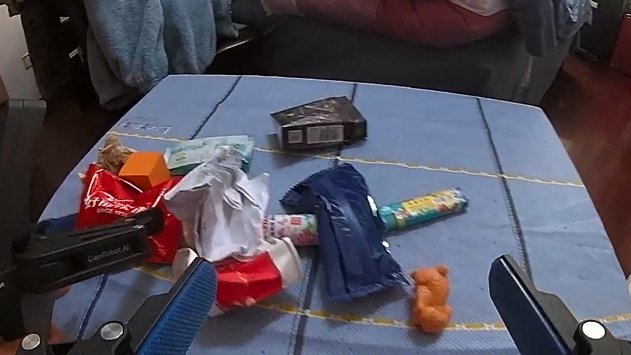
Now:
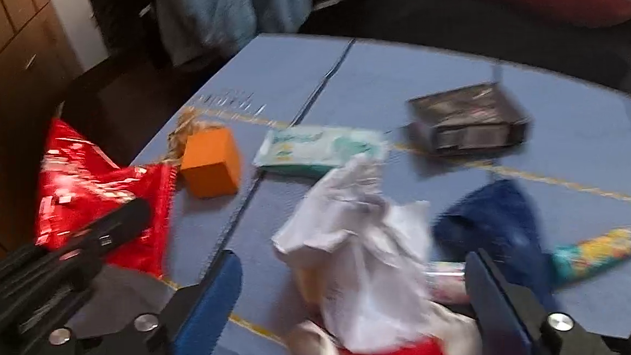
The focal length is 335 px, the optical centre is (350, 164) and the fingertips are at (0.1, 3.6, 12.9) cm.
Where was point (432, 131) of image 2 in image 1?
[282, 131]
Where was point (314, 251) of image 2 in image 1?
[186, 201]
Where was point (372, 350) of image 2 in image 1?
[223, 259]
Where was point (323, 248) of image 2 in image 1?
[191, 196]
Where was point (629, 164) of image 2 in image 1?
[469, 147]
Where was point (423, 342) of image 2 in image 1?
[258, 254]
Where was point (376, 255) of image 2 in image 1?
[228, 203]
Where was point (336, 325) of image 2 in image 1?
[202, 248]
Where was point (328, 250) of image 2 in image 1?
[195, 199]
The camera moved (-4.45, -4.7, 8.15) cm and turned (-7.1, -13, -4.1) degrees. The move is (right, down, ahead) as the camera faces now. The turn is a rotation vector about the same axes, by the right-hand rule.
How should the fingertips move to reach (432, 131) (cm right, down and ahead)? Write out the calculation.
In image 1: (282, 131)
Lens distortion: small
Corrected for the turn = (282, 131) rotated by (7.1, 13, 4.1) degrees = (362, 87)
Shift in x = 362 − 432 = -70 px
Pixels from centre = 362 − 350 = 12 px
Depth = (focal length × move right − pixels from centre × move ahead) / shift = (335 × (-4.45) − 12 × 8.15) / (-70) = (-1490.75 − 97.8) / (-70) = -1588.55 / (-70) = 22.7 cm
Right of the camera ≈ 5.7 cm
Down from the camera ≈ -2.3 cm
From the fingertips = (right, down, depth) − fingertips = (5.7, -2.3, 22.7) − (0.1, 3.6, 12.9) = (5.6, -5.9, 9.8) cm
Between the fingers? no
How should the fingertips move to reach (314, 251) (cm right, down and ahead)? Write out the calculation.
In image 1: (186, 201)
Lens distortion: significant, but it mostly cancels in the depth
Corrected for the turn = (186, 201) rotated by (7.1, 13, 4.1) degrees = (272, 150)
Shift in y = 150 − 251 = -101 px
Pixels from centre = 150 − 164 = -14 px
Depth = (focal length × move down − pixels from centre × move ahead) / shift = (335 × (-4.7) − (-14) × 8.15) / (-101) = (-1574.5 − (-114.1)) / (-101) = -1460.4 / (-101) = 14.5 cm
Right of the camera = (x − centre x) × depth / focal length = (314 − 350) × 14.5 / 335 = -1.6 cm
Down from the camera = (y − centre y) × depth / focal length = (251 − 164) × 14.5 / 335 = 3.8 cm
From the fingertips = (right, down, depth) − fingertips = (-1.6, 3.8, 14.5) − (0.1, 3.6, 12.9) = (-1.7, 0.2, 1.6) cm
Between the fingers? maybe
